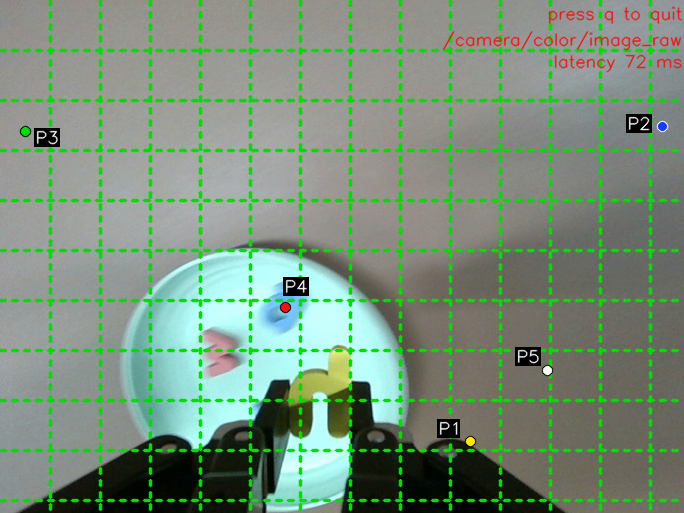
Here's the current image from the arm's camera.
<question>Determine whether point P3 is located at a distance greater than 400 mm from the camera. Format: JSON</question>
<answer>{"estimate": false}</answer>
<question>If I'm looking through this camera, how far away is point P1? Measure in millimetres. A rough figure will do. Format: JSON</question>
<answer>{"estimate_mm": 303}</answer>
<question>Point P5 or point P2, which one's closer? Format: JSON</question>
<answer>{"estimate": "point P2"}</answer>
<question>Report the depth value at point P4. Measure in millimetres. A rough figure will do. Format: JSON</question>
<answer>{"estimate_mm": 288}</answer>
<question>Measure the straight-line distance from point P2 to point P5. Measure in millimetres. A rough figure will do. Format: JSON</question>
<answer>{"estimate_mm": 166}</answer>
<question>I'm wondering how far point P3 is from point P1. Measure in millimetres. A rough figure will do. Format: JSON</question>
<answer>{"estimate_mm": 392}</answer>
